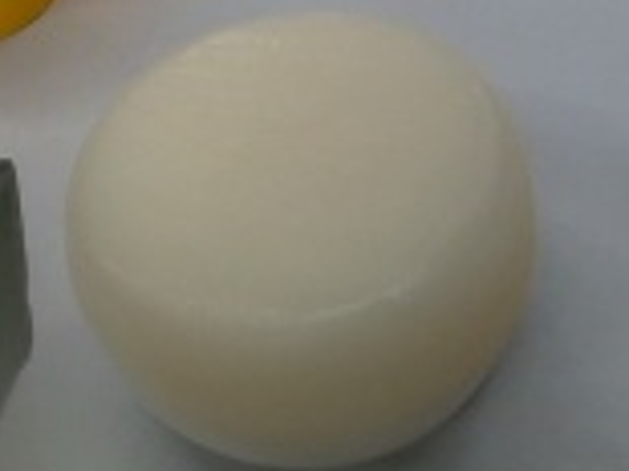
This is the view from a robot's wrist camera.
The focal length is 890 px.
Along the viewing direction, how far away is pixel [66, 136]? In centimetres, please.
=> From the lens, pixel [66, 136] is about 18.0 cm away.
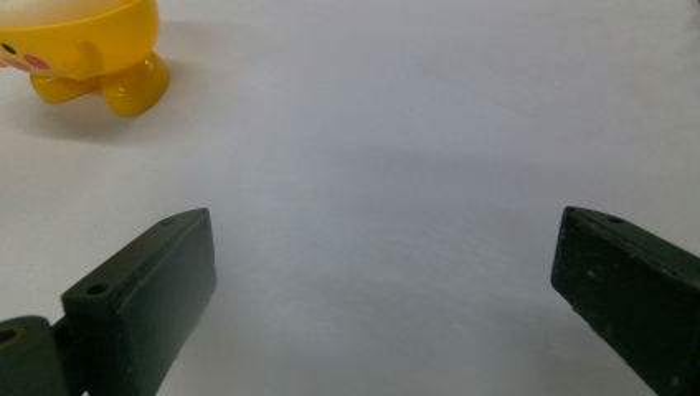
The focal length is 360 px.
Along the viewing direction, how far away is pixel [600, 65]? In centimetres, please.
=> From the lens, pixel [600, 65] is about 18.1 cm away.
